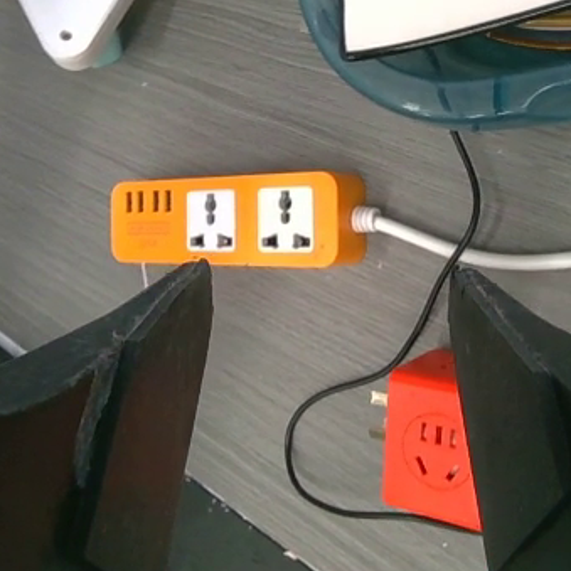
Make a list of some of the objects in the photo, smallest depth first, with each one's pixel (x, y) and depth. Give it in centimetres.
red power adapter: [426, 470]; 27.2 cm
orange power strip: [300, 219]; 33.8 cm

